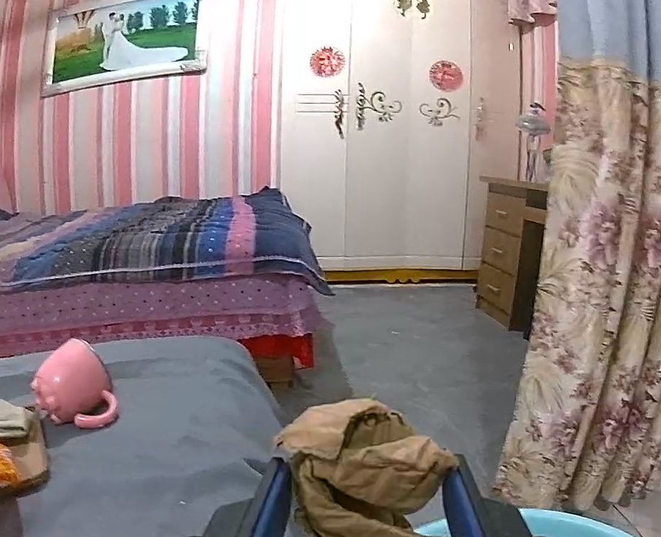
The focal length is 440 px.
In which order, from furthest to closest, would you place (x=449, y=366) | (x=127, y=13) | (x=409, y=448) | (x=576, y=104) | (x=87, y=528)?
(x=127, y=13) → (x=449, y=366) → (x=576, y=104) → (x=87, y=528) → (x=409, y=448)

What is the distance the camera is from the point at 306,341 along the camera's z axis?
1.37 metres

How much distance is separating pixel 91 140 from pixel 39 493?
3.31 metres

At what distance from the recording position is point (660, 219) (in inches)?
24.78

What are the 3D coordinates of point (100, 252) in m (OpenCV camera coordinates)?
(-0.737, -0.080, 1.289)

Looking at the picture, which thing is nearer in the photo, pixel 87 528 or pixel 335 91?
pixel 87 528

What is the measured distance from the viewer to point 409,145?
2699 millimetres

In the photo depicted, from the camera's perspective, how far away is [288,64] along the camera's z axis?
2.49 m

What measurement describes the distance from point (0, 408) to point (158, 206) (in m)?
2.31

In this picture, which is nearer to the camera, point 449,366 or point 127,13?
point 449,366

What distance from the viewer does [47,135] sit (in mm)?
2848

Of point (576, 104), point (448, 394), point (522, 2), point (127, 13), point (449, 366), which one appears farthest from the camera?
point (127, 13)

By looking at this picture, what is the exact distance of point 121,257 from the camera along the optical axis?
1.27 m

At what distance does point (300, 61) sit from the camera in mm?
2497

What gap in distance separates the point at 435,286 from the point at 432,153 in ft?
2.83

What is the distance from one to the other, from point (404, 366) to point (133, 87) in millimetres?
2802

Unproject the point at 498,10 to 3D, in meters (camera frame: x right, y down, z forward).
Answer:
(1.099, -1.879, 2.566)

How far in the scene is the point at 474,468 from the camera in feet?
3.40

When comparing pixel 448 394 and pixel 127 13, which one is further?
pixel 127 13

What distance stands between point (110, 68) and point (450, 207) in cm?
270.5

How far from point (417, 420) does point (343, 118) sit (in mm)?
1930

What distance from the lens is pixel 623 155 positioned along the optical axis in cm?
59.6

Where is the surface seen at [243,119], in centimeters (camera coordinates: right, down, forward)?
(-64.5, -111.7, 309.7)
